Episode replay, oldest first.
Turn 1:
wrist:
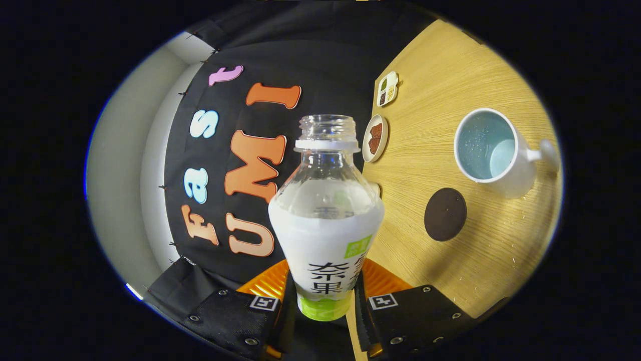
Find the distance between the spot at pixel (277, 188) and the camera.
around 72.9 cm
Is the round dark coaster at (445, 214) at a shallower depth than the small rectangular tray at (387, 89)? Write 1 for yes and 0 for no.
1
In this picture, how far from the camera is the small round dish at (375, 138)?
around 56.4 cm
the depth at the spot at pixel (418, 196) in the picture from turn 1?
around 29.2 cm
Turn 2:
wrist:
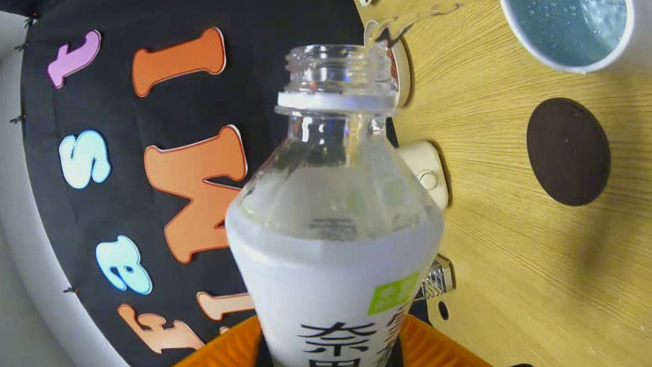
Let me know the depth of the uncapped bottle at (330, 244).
around 6.6 cm
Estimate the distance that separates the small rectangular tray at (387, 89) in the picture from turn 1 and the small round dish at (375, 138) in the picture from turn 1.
around 23.8 cm
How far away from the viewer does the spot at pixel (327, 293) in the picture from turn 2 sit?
around 6.8 cm
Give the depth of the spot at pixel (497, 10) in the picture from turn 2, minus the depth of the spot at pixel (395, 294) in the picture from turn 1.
14.3 cm
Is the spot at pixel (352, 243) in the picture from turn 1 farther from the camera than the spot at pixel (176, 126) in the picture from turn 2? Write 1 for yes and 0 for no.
0
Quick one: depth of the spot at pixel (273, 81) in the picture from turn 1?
around 66.1 cm
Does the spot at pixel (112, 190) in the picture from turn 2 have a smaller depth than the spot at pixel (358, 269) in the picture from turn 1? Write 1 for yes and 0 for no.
0
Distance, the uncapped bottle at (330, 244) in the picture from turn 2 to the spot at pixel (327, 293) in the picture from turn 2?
around 1.5 cm
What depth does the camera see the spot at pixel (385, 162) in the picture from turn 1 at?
around 47.7 cm
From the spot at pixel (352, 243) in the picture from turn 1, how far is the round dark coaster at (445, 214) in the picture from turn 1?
around 23.0 cm
